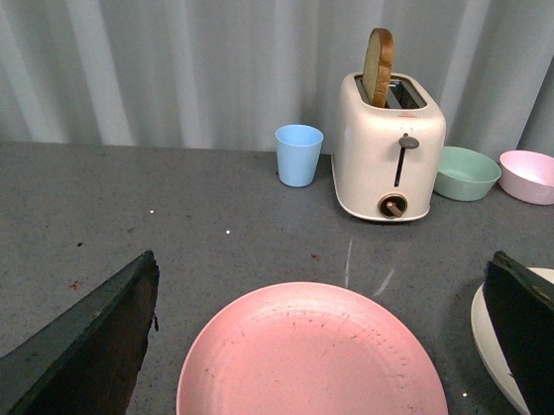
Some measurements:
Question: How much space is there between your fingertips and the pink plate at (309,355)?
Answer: 32.6 centimetres.

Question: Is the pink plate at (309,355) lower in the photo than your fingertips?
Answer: Yes.

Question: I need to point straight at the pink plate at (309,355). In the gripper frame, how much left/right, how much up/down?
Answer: 1.7 centimetres right; 27.4 centimetres down.

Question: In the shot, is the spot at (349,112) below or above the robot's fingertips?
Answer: Above.

